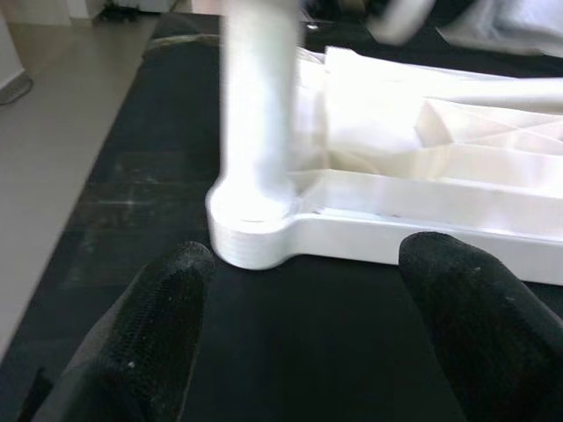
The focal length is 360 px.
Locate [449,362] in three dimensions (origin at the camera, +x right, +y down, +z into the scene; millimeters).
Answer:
(36, 32, 77)

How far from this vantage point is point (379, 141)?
0.368 meters

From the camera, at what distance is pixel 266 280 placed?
0.236 meters

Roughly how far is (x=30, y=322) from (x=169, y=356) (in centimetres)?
18.5

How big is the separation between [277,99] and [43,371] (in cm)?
18.5

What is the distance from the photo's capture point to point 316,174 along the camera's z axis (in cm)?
23.5

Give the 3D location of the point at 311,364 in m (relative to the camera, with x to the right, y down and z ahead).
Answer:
(0.016, 0.084, 0.197)

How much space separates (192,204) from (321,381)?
6.49 inches

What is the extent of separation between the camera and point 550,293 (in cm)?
25.2

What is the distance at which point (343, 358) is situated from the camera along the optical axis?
7.84 inches

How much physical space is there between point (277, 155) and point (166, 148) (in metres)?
0.171

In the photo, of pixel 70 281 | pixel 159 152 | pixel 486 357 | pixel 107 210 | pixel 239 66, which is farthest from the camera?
pixel 159 152

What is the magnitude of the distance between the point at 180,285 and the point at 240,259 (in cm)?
16.2

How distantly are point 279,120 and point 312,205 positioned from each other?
6.6 centimetres

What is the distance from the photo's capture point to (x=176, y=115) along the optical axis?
1.308 ft

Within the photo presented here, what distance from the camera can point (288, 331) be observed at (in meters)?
0.210

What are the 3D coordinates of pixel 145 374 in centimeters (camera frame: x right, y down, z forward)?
(-2.3, 2.7, 6.0)

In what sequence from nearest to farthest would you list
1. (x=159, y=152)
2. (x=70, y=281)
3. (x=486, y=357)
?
(x=486, y=357)
(x=70, y=281)
(x=159, y=152)

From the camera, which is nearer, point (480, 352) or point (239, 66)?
point (480, 352)

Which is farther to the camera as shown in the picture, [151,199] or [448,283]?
[151,199]

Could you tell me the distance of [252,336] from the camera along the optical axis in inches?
8.15

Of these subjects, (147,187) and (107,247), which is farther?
(147,187)

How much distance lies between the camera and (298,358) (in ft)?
0.653
